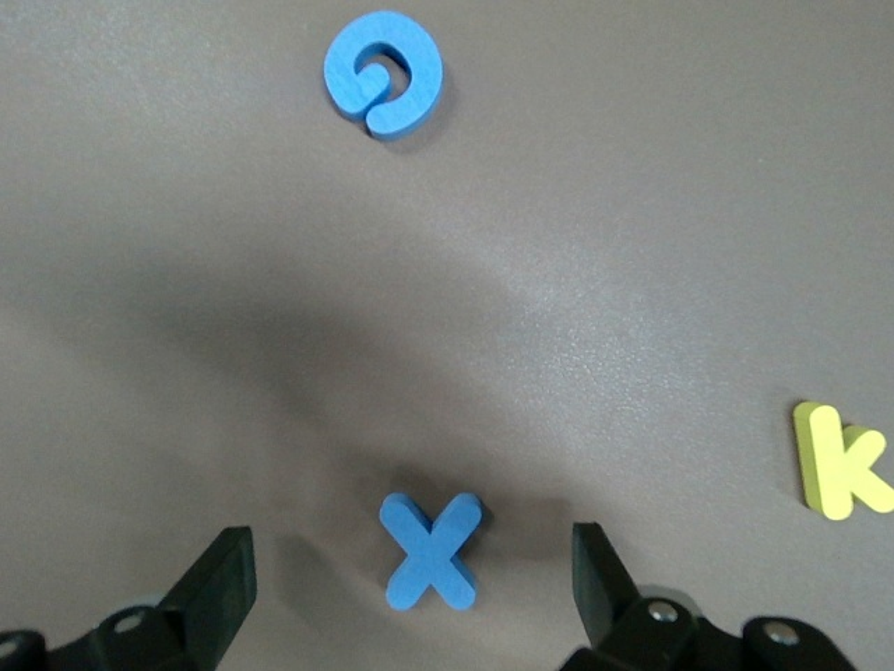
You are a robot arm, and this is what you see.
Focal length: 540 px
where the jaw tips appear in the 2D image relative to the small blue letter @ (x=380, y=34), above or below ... below
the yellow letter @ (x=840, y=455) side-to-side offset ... right by 12.1 centimetres
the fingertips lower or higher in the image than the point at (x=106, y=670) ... higher
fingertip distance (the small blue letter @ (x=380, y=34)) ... 14.4 centimetres
